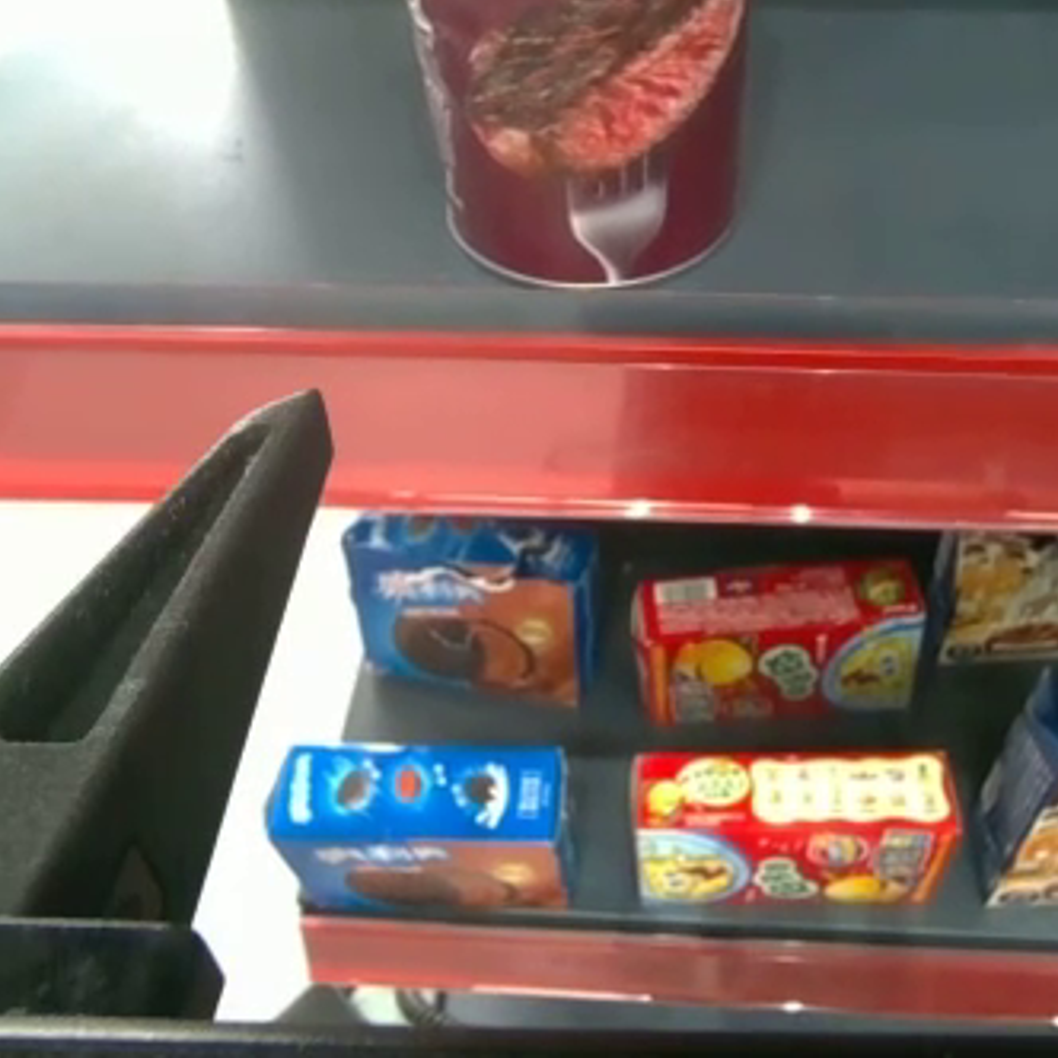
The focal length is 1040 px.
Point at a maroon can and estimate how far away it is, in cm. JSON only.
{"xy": [575, 4], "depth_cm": 17.2}
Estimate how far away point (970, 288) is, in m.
0.212
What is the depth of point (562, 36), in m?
0.176
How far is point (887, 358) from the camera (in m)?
0.206
